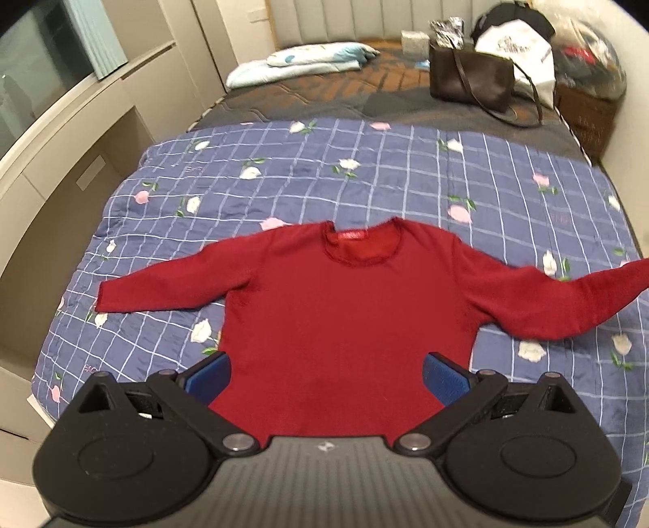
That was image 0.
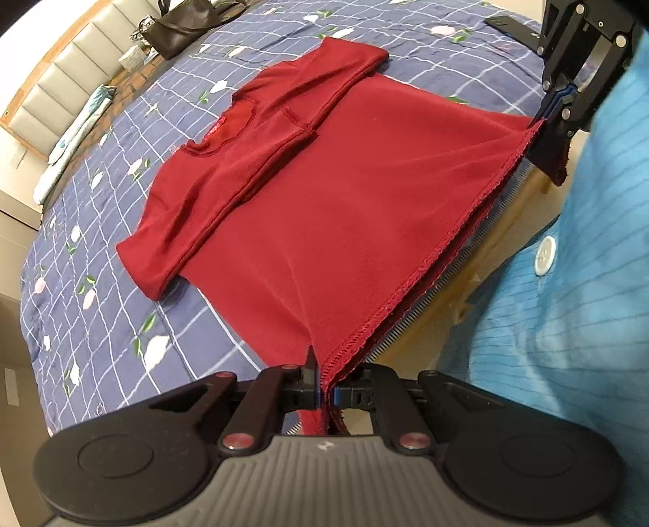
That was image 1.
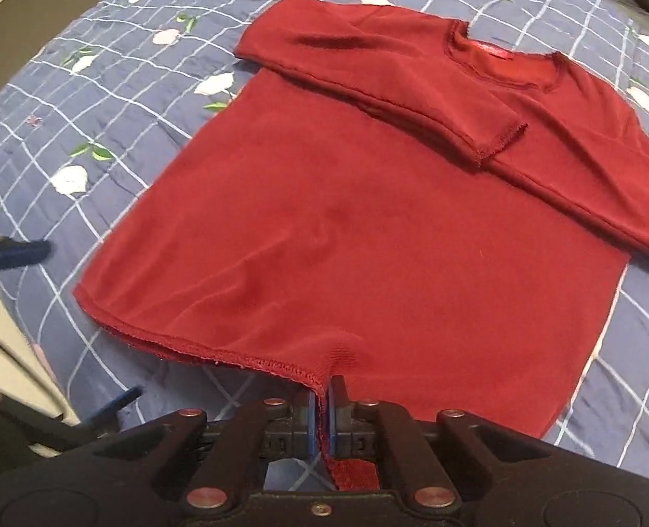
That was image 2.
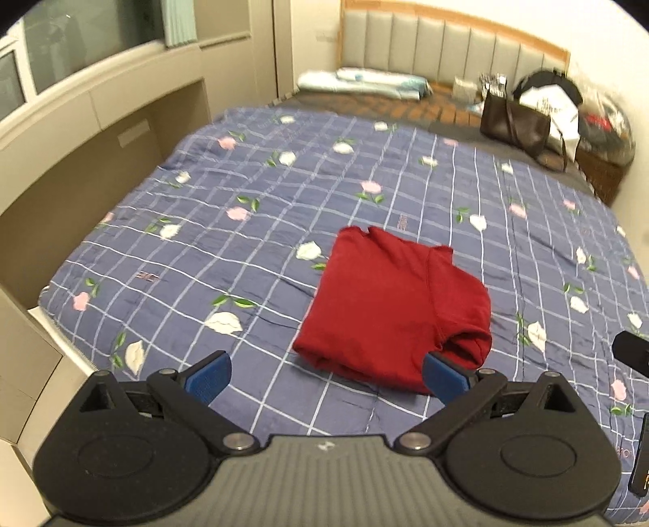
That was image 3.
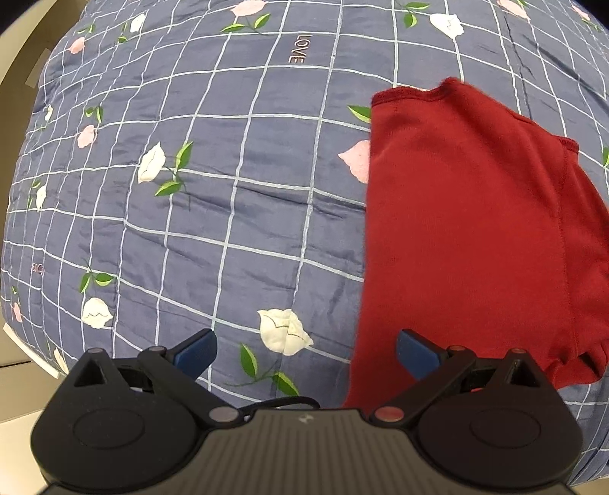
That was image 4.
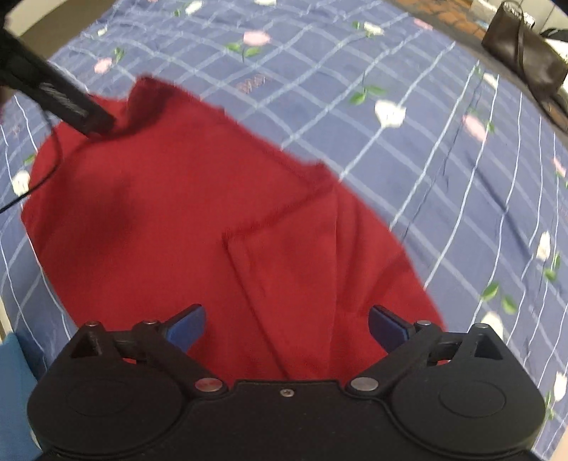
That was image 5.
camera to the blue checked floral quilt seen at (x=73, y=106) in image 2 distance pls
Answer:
About 42.9cm.
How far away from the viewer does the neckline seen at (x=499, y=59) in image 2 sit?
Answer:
About 38.7cm.
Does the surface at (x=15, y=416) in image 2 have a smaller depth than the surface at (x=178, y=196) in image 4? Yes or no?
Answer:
Yes.
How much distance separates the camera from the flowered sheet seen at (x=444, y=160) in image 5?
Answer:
About 28.1cm.
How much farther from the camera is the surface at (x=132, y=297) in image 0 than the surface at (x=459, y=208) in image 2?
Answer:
28.4cm.
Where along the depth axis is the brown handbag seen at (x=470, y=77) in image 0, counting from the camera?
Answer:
About 74.3cm.
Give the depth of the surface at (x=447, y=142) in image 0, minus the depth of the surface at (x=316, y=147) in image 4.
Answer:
42.7cm.
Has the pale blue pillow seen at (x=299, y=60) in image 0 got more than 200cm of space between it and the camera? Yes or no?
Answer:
No.
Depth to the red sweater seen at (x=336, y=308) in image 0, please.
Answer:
About 48.3cm.
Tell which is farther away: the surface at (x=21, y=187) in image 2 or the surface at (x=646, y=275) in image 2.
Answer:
The surface at (x=21, y=187) in image 2.
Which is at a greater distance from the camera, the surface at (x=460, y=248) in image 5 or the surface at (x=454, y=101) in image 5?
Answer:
The surface at (x=454, y=101) in image 5.
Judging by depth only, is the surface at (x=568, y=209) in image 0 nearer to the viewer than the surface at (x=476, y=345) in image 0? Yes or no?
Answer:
No.
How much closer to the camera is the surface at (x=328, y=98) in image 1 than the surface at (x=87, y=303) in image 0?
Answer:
21.6cm.
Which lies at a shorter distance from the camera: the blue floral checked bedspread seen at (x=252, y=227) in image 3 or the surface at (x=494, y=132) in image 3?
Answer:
The blue floral checked bedspread seen at (x=252, y=227) in image 3.
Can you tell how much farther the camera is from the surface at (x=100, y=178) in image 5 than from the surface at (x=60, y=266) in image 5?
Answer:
About 3.3cm.
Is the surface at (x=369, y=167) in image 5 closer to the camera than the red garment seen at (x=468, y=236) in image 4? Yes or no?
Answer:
No.
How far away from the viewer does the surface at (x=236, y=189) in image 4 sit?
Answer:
About 25.1cm.
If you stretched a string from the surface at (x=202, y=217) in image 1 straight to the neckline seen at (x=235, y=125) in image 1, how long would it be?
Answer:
About 18.2cm.
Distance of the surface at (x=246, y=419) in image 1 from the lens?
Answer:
About 6.6cm.
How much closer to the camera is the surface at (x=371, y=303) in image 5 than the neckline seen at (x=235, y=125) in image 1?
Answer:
22.0cm.
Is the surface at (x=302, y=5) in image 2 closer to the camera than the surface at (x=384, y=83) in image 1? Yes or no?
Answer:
No.
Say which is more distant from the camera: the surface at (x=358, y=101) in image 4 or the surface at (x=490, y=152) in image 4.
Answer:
The surface at (x=358, y=101) in image 4.
